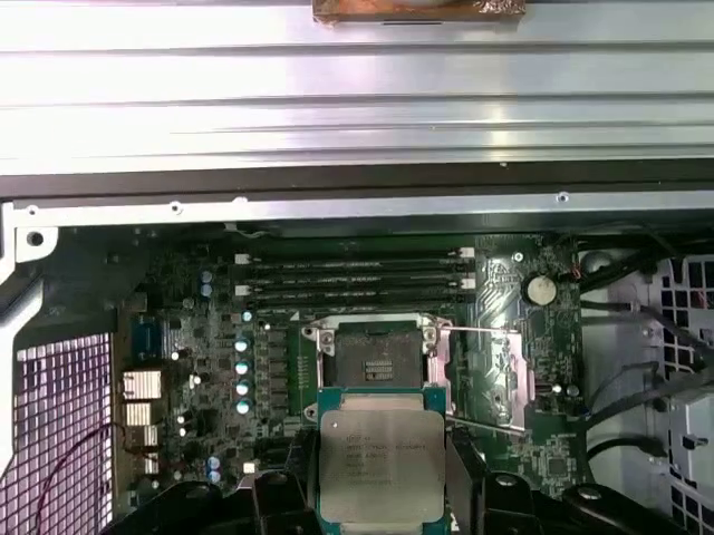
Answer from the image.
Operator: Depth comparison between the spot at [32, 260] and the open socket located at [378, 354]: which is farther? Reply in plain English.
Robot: The open socket located at [378, 354] is deeper.
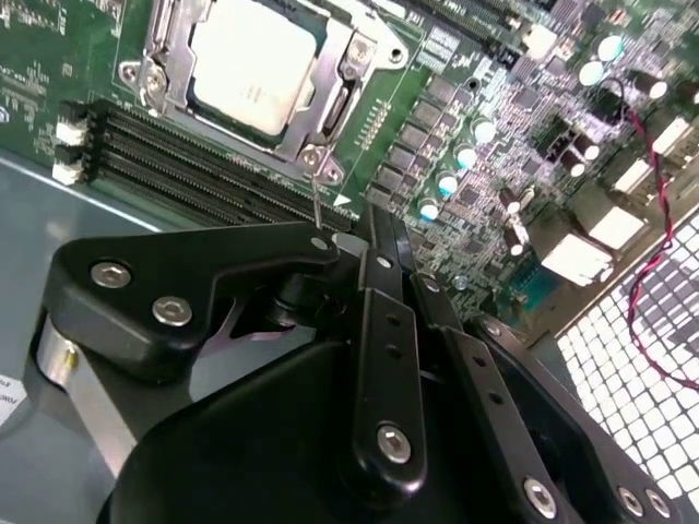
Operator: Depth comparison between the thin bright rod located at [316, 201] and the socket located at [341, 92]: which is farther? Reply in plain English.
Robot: The thin bright rod is deeper.
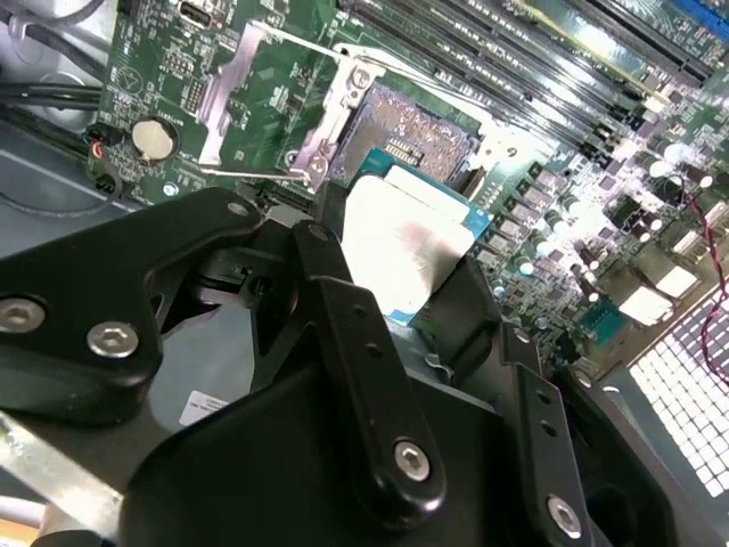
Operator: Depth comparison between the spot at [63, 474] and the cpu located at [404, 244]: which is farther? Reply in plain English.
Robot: The cpu located at [404, 244] is deeper.
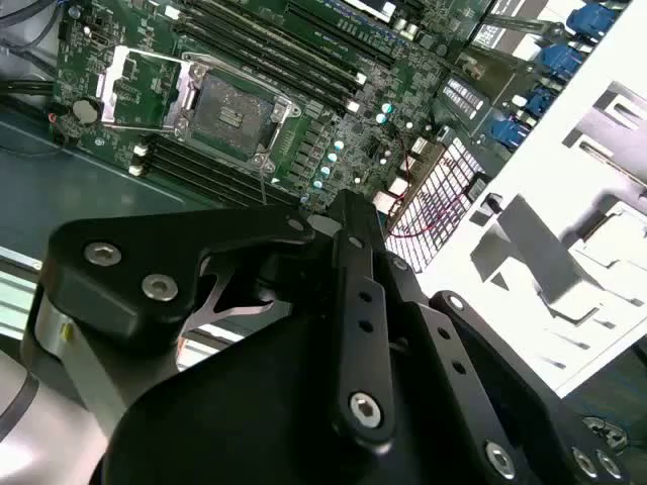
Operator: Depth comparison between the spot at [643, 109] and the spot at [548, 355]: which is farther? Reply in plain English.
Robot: The spot at [548, 355] is deeper.
